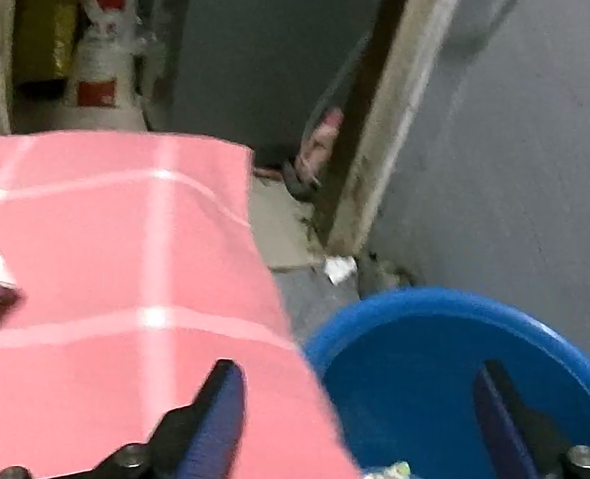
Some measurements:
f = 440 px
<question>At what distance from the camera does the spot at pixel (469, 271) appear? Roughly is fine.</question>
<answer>around 0.81 m</answer>
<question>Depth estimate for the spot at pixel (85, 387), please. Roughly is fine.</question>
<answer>around 0.13 m</answer>
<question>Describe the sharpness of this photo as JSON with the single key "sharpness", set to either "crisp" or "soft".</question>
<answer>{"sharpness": "soft"}</answer>
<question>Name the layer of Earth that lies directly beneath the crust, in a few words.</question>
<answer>The mantle</answer>
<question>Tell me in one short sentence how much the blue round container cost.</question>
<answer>The photo can't show what the blue container cost.</answer>
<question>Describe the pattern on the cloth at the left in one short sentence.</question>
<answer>It has pale stripes crossing over a pink background.</answer>
